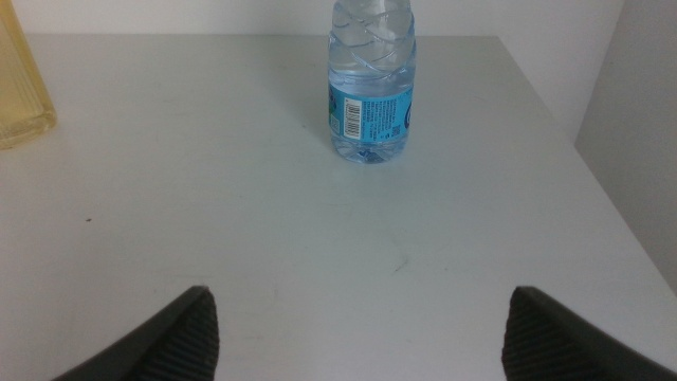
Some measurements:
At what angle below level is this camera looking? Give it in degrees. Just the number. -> 38
